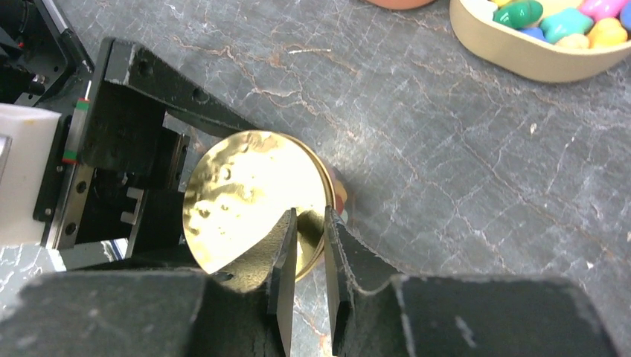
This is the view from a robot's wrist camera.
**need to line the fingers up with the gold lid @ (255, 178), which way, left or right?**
left

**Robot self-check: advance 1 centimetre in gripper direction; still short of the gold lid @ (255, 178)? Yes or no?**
Yes

